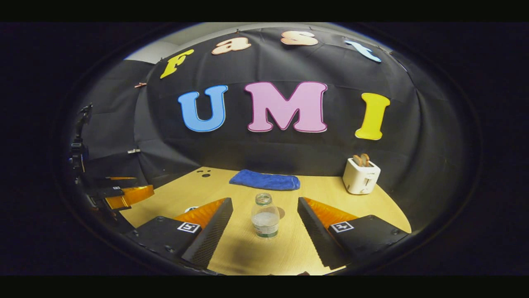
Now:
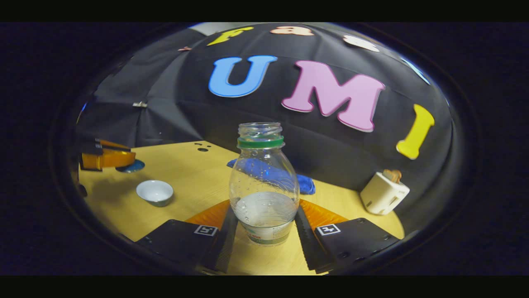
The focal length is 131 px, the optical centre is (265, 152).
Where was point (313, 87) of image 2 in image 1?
[266, 109]
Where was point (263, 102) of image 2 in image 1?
[234, 129]
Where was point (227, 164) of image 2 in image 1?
[229, 182]
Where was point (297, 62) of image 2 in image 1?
[245, 87]
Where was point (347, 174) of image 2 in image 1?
[321, 163]
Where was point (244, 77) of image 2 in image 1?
[210, 111]
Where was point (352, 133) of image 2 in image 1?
[311, 136]
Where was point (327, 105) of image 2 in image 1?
[282, 121]
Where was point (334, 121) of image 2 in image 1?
[292, 131]
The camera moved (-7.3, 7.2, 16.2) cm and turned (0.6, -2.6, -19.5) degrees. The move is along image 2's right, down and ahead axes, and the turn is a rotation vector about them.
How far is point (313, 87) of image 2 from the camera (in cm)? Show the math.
In image 1: (266, 109)
Lens distortion: too large to triangulate
Estimated depth: about 44.0 cm
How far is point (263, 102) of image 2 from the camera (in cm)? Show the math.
In image 1: (234, 129)
Lens distortion: too large to triangulate
Estimated depth: about 52.5 cm
